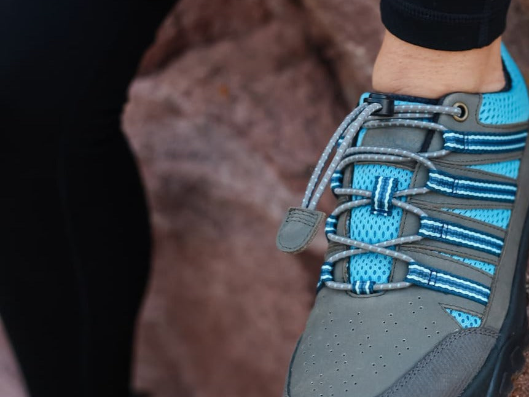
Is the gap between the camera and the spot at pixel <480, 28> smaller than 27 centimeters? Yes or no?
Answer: no
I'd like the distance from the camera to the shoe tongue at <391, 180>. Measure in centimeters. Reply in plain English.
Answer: The estimated depth of the shoe tongue at <391, 180> from the camera is 56.4 centimeters.
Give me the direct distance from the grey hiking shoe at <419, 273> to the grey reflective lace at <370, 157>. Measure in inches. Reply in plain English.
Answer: The distance of the grey hiking shoe at <419, 273> from the grey reflective lace at <370, 157> is about 2.6 inches.
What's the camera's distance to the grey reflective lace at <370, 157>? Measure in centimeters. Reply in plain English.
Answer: The depth of the grey reflective lace at <370, 157> is 57.0 centimeters.
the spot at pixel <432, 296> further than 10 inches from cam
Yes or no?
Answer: yes
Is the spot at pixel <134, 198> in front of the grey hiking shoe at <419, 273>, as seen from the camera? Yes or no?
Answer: no
